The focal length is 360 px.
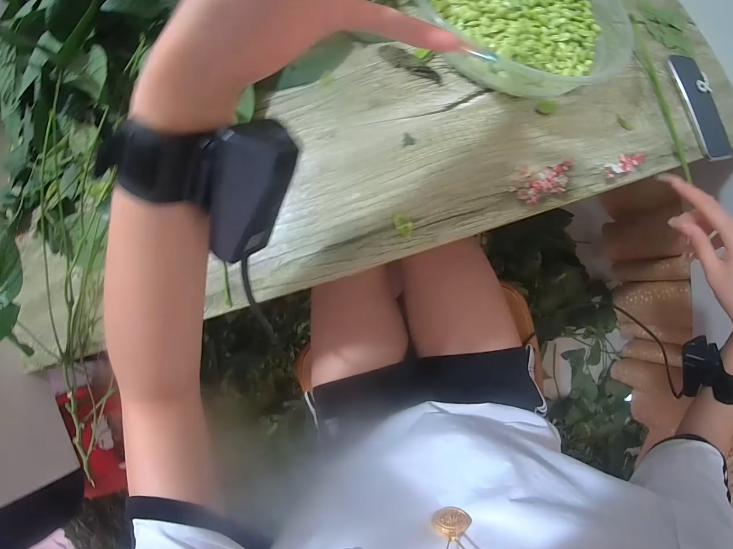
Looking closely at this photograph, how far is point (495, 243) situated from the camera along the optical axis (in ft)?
3.40

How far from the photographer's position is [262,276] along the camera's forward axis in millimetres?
314

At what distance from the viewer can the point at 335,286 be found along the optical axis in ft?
1.58

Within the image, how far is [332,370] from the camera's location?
1.666ft

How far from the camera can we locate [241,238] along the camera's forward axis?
15.9 cm

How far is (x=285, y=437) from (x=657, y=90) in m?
1.11

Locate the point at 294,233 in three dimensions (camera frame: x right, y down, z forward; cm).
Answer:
(-6.4, -3.5, 31.0)

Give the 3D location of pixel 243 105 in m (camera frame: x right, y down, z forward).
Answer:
(-0.121, -0.160, 0.301)

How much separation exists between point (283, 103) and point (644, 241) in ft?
3.03

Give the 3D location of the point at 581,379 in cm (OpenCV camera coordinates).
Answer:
(69.8, 35.9, 98.2)

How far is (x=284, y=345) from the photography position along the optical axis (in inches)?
38.40

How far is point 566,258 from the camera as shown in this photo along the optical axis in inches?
38.95

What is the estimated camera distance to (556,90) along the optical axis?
0.29 m

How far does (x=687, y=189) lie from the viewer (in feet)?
0.68

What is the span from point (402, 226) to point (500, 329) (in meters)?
0.27

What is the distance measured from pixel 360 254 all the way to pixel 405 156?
0.10m
